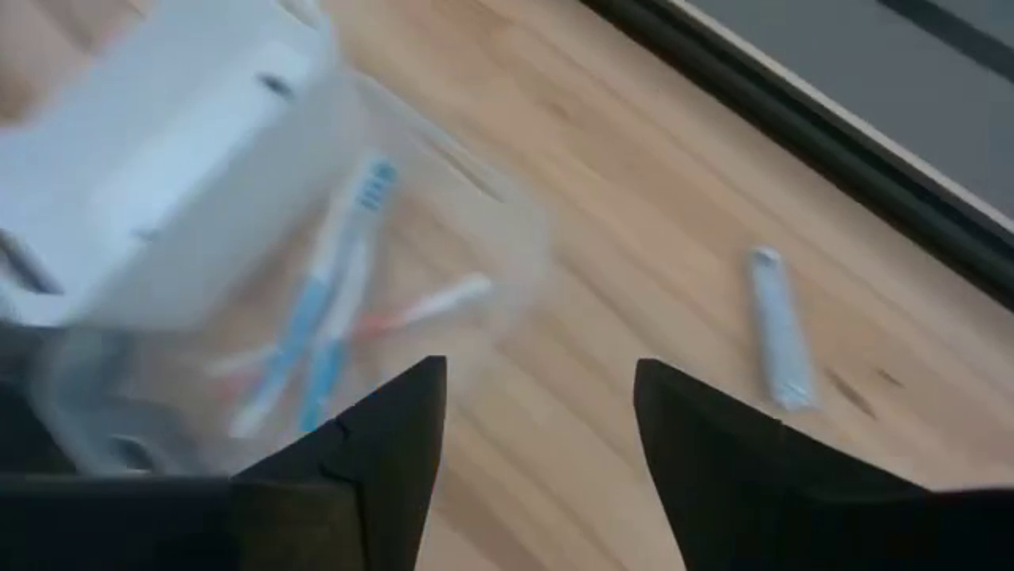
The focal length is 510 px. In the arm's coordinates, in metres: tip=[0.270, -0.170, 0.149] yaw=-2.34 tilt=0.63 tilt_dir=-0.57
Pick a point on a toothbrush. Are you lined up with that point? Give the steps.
Toothbrush: pixel (360, 199)
Going straight down, the gripper lands at: (569, 406)
Error right in the image ≈ -0.122 m
Error up in the image ≈ 0.122 m
Image right, in the arm's axes = (cos(yaw), sin(yaw)) = (cos(-2.34), sin(-2.34)) = (-0.696, -0.718)
Image up, in the arm's axes = (-sin(yaw), cos(yaw)) = (0.718, -0.696)
Move = error right × image right + error up × image up = -0.122 × (-0.696, -0.718) + 0.122 × (0.718, -0.696) = (0.173, 0.003) m
New position = tip + move = (0.270, -0.170) + (0.173, 0.003) = (0.443, -0.167) m
Distance to move = √(0.173² + 0.003²) = 0.173 m
Lined up (within 0.02 m)? 0.173 ≥ 0.02, so no
